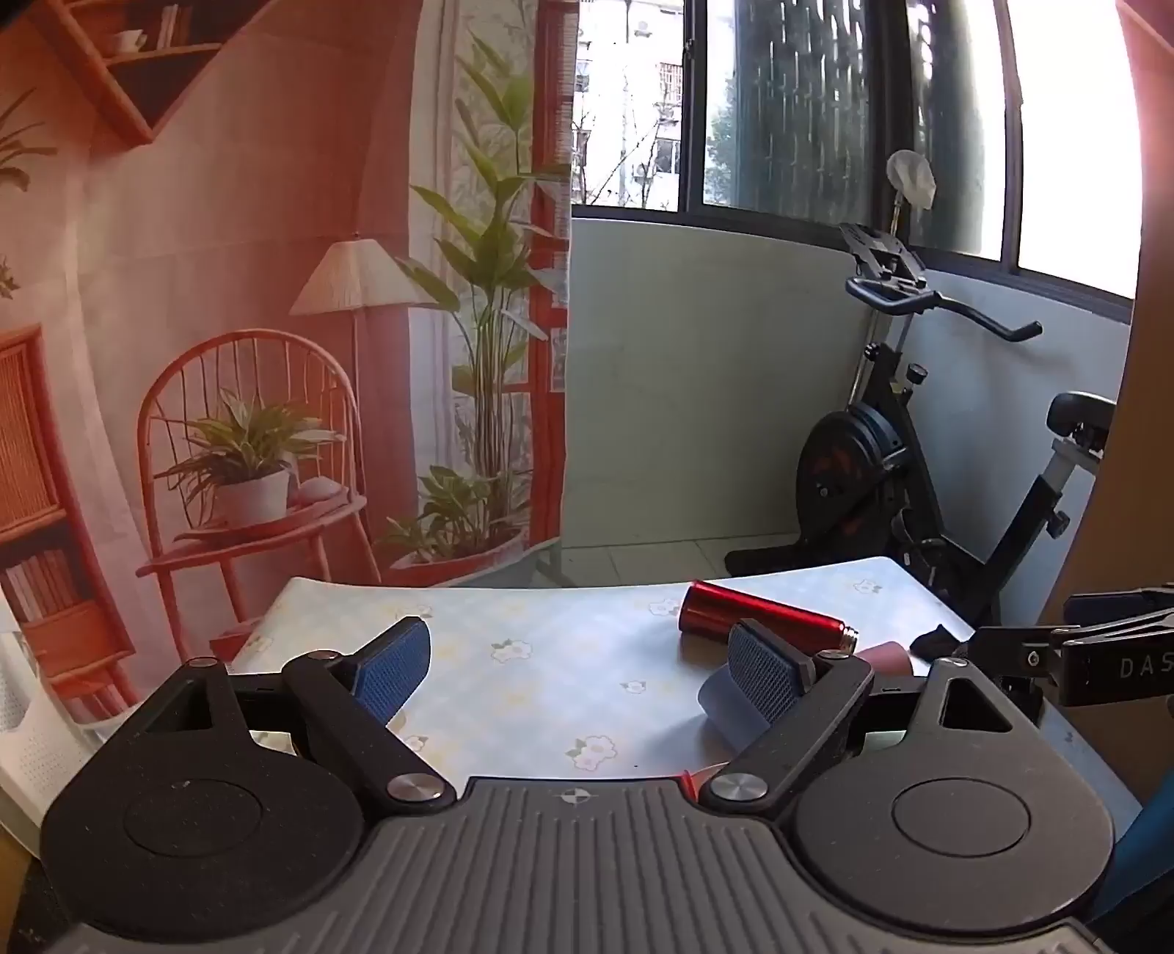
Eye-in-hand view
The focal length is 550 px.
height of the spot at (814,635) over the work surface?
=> 4.8 cm
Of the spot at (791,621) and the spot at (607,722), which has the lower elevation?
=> The spot at (607,722)
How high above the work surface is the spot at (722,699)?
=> 4.8 cm
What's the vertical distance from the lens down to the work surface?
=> 39.2 cm
